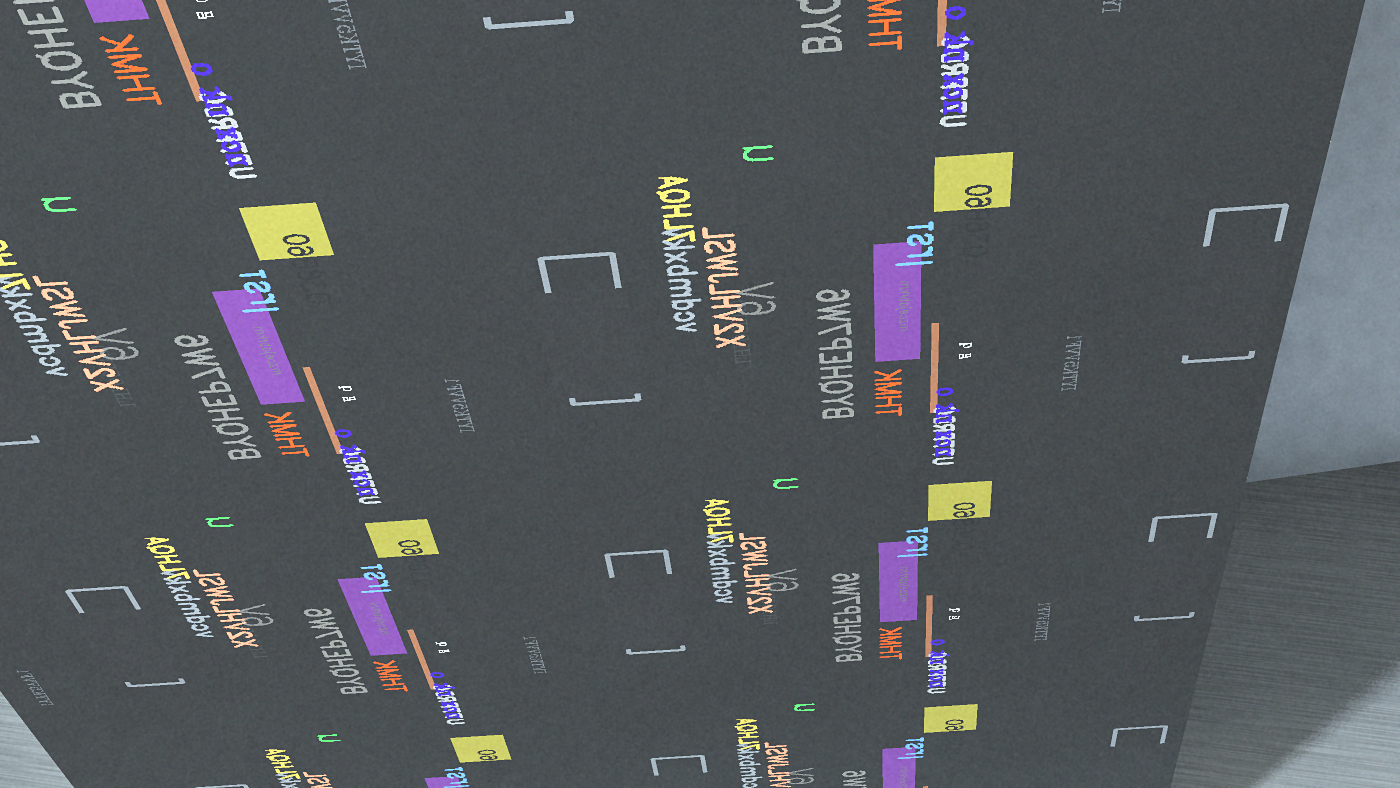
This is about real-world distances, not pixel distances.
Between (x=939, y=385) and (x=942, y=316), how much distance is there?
1.7cm

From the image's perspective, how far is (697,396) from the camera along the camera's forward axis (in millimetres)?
322

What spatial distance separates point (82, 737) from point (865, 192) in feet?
0.61

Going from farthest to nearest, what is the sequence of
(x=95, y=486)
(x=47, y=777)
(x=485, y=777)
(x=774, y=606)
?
(x=47, y=777) → (x=485, y=777) → (x=774, y=606) → (x=95, y=486)

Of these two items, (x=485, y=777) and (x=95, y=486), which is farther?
(x=485, y=777)

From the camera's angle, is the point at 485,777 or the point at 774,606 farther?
the point at 485,777

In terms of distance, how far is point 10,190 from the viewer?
278 mm

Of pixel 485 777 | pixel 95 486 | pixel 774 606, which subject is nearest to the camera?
pixel 95 486

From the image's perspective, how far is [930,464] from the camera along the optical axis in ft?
1.12

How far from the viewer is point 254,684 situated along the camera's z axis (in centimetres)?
39.3

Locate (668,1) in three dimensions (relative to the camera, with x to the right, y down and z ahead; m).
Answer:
(-0.003, -0.039, 0.254)

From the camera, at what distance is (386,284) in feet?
0.97

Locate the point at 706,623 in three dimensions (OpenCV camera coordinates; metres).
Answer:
(0.001, 0.034, 0.380)

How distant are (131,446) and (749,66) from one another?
0.354ft

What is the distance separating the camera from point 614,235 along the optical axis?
290mm

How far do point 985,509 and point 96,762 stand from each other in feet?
0.52

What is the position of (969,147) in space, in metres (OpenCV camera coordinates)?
(0.029, -0.027, 0.278)

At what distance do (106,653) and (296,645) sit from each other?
0.092ft

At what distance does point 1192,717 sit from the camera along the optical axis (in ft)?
1.63

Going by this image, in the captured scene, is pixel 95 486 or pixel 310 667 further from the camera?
pixel 310 667

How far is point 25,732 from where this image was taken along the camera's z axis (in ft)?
1.68

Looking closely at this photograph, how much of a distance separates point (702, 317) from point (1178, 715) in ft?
0.49

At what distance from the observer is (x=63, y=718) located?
0.40 meters
